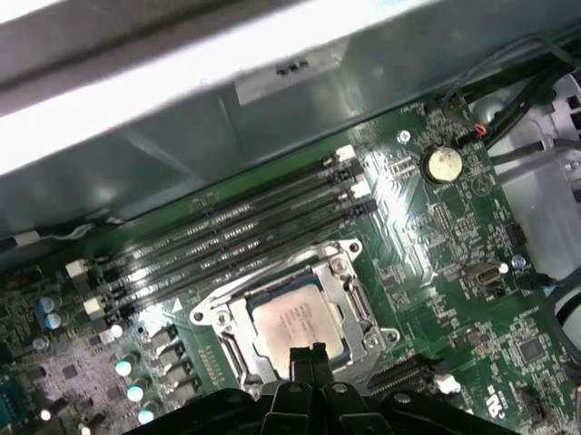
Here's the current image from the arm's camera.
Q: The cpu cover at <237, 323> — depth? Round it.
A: Around 0.19m
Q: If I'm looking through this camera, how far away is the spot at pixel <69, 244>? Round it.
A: Around 0.19m
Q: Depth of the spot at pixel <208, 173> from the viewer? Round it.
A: Around 0.17m
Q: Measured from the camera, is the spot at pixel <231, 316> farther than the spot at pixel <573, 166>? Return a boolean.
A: False
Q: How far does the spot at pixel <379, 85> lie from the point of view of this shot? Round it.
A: Around 0.14m
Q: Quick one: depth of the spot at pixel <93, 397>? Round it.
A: Around 0.19m
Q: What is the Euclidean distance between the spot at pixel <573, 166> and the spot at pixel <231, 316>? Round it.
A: Around 0.23m
